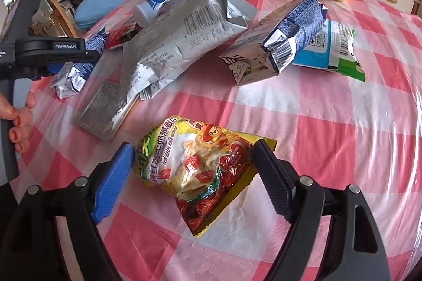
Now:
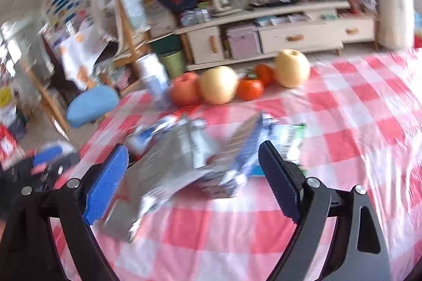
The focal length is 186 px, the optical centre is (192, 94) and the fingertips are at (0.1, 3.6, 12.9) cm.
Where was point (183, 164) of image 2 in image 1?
[207, 15]
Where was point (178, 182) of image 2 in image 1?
[194, 40]
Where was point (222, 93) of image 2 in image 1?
out of view
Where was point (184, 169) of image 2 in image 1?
[208, 21]
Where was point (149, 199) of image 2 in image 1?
[145, 71]
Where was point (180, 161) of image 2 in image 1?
[202, 13]
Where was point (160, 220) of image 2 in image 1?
[158, 109]
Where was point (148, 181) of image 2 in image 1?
[149, 45]
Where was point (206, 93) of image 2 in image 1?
out of view
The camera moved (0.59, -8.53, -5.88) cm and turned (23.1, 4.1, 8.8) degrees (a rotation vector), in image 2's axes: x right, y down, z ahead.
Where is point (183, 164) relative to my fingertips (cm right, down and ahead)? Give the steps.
Same point in image 1: (207, 15)
Lens distortion: too large to triangulate
Estimated depth ≈ 20.7 cm
Right of the camera ≈ -1.1 cm
Down from the camera ≈ 8.2 cm
From the fingertips = (right, down, depth) - fingertips = (-1.1, 8.2, 20.7) - (0.1, 3.6, 12.9) = (-1.2, 4.6, 7.8) cm
Between the fingers? no
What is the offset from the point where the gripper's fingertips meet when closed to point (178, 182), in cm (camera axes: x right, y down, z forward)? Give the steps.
Same point in image 1: (194, 40)
Lens distortion: too large to triangulate
Estimated depth ≈ 19.9 cm
Right of the camera ≈ -1.6 cm
Down from the camera ≈ 10.2 cm
From the fingertips = (right, down, depth) - fingertips = (-1.6, 10.2, 19.9) - (0.1, 3.6, 12.9) = (-1.7, 6.6, 7.0) cm
Between the fingers? no
